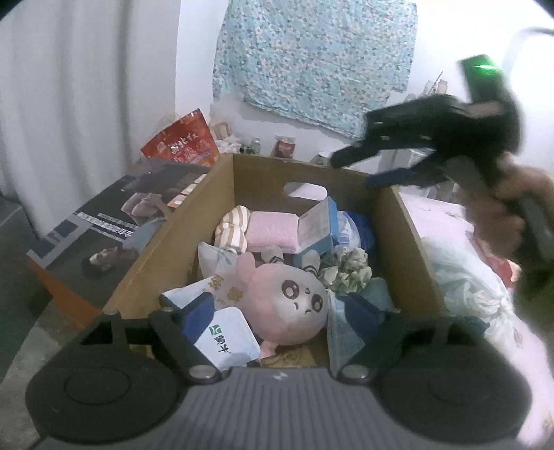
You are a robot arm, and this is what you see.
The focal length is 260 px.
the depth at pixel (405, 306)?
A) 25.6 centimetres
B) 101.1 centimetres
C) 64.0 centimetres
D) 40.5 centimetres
A) 25.6 centimetres
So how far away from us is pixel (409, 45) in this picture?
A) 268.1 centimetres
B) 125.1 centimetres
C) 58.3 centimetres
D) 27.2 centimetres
B) 125.1 centimetres
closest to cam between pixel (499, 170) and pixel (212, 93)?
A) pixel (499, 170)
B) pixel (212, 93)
A) pixel (499, 170)
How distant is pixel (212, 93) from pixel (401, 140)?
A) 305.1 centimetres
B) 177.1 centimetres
B) 177.1 centimetres
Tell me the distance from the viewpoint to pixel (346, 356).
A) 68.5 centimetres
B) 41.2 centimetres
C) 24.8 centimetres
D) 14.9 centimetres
C) 24.8 centimetres
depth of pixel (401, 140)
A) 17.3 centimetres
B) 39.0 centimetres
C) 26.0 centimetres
A) 17.3 centimetres
